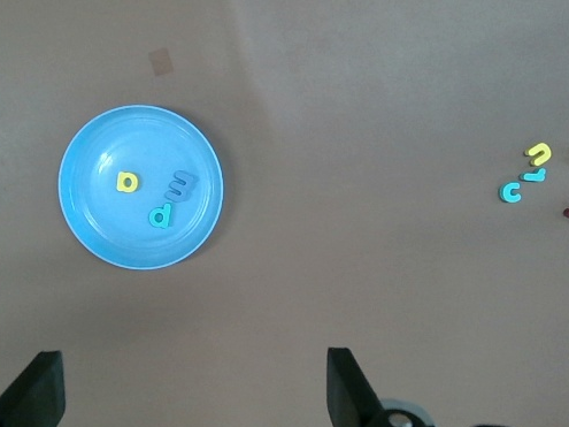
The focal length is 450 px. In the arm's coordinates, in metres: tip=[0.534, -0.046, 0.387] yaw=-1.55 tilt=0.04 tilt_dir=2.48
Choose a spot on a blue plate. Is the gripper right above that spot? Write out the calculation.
Blue plate: at (141, 187)
Where the gripper would land: (226, 200)
Error right in the picture ~ -0.104 m
Error up in the picture ~ 0.019 m
Picture right, in the arm's axes = (cos(yaw), sin(yaw)) = (cos(-1.55), sin(-1.55)) = (0.021, -1.000)
Picture up, in the arm's axes = (-sin(yaw), cos(yaw)) = (1.000, 0.021)
Move = error right * picture right + error up * picture up = -0.104 * (0.021, -1.000) + 0.019 * (1.000, 0.021) = (0.017, 0.104) m
Goal = tip + move = (0.534, -0.046) + (0.017, 0.104) = (0.551, 0.058) m
Length of the move = sqrt(0.017**2 + 0.104**2) = 0.105 m
Lined up (within 0.02 m)? 0.105 >= 0.02, so no
